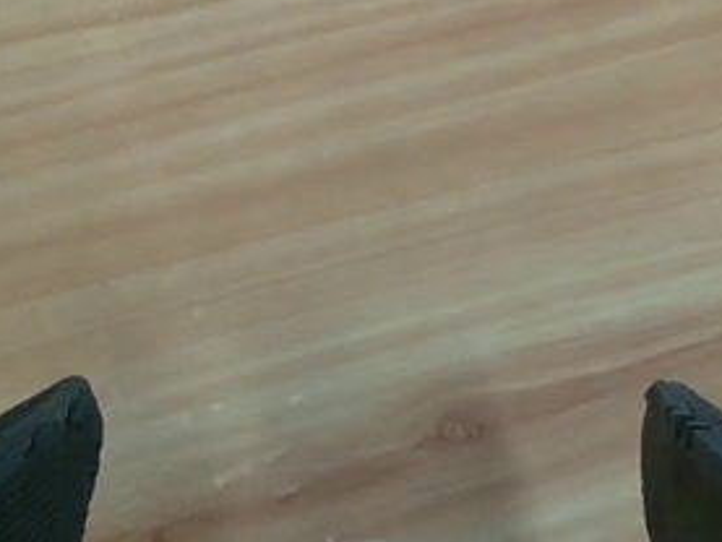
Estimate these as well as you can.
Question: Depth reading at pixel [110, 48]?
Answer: 21.9 cm

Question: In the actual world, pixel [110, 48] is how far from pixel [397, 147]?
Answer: 5.9 cm

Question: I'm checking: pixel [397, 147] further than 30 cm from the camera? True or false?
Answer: false

